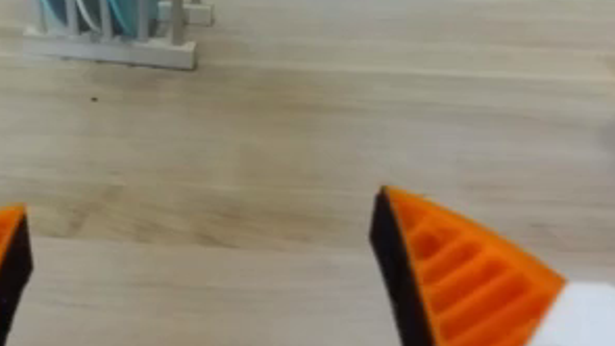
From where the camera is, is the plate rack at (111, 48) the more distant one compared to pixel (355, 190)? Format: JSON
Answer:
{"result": true}
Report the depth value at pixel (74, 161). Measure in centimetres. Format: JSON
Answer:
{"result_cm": 45.1}
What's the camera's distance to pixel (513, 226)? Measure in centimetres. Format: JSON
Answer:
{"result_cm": 45.2}
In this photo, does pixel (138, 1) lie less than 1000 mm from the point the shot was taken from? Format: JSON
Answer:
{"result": true}
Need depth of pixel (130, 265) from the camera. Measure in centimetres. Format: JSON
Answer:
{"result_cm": 39.1}
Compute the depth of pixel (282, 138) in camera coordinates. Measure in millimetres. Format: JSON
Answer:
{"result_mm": 492}
